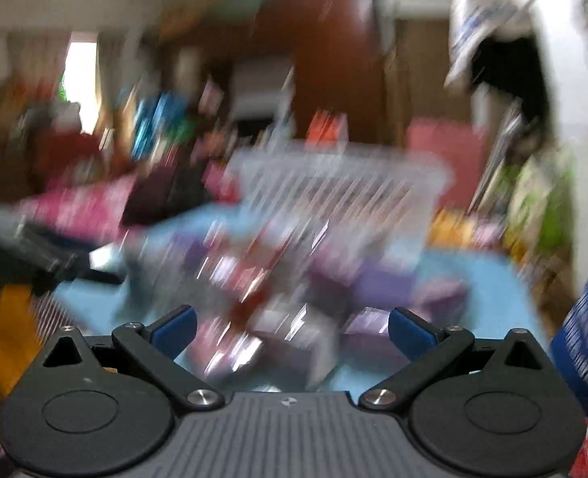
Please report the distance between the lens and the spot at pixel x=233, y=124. About 3.3 metres from the camera.
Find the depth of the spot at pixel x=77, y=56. Looks like 2.5 metres.
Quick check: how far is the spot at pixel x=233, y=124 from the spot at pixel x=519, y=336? Around 3.6 metres.
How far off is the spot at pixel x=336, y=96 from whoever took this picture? It's about 2.4 metres away.
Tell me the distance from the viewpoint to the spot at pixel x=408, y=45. Roughly 2.4 metres from the viewpoint.
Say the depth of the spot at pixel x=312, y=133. Roughly 2.6 metres.
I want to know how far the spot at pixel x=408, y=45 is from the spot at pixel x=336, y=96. Roughly 1.0 metres in a straight line.
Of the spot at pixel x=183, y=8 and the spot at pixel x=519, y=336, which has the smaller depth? It's the spot at pixel x=519, y=336.
